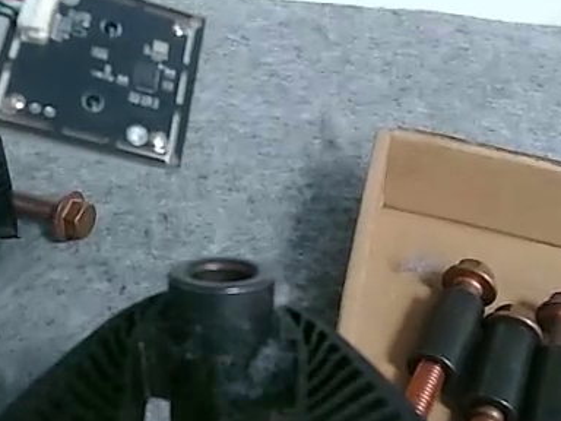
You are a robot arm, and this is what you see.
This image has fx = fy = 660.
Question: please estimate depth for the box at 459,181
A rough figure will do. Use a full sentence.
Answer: From the lens, the box at 459,181 is about 27 cm away.

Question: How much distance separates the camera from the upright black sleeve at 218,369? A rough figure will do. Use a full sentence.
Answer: The upright black sleeve at 218,369 lies at roughly 11 cm from the camera.

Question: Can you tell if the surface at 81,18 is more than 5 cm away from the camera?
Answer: yep

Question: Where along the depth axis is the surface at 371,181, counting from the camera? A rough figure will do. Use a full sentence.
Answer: The surface at 371,181 sits 24 cm from the camera.

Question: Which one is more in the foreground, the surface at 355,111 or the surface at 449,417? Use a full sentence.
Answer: Of the surface at 449,417 and the surface at 355,111, the one nearer the lens is the surface at 449,417.

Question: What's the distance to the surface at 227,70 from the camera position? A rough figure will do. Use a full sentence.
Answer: The surface at 227,70 has a depth from the camera of 36 cm.

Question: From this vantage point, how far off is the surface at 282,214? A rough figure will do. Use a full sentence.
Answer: The distance from the camera to the surface at 282,214 is 28 cm.

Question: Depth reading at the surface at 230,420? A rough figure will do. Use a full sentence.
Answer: The depth of the surface at 230,420 is 11 cm.

